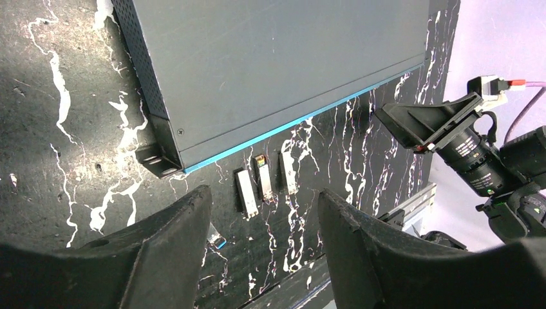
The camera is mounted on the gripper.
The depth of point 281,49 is 25.8 cm.
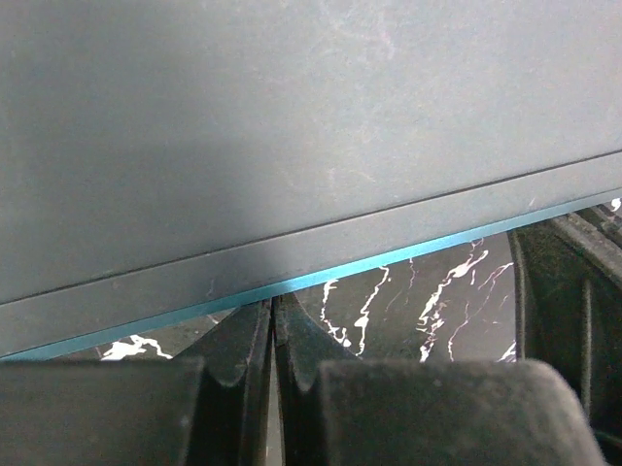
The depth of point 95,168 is 7.7 cm.
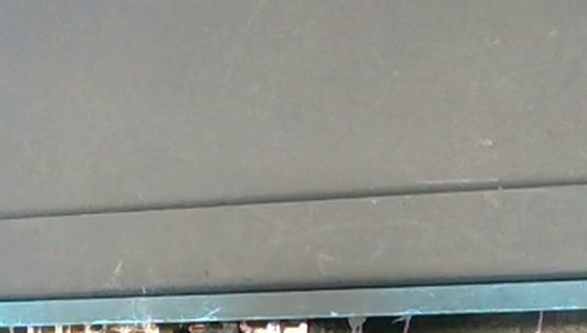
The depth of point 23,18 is 15.0 cm.
